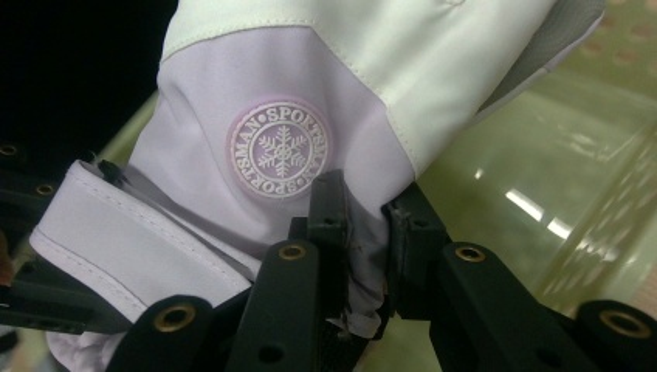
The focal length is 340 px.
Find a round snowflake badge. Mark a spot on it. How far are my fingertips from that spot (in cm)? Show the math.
Where the fingertips would meet: at (354, 205), depth ≈ 11.2 cm
Round snowflake badge: at (281, 151), depth ≈ 9.2 cm
Forward = object depth - fingertip depth = 9.2 - 11.2 = -2.0 cm
Right of the fingertips ≈ -2.2 cm
Down from the fingertips ≈ -1.6 cm
Total distance = √(forward² + right² + down²) = √((-2.0)² + (-2.2)² + (-1.6)²) = 3.4 cm
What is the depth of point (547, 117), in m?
0.19
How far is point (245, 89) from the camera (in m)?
0.09
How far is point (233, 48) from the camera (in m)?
0.08
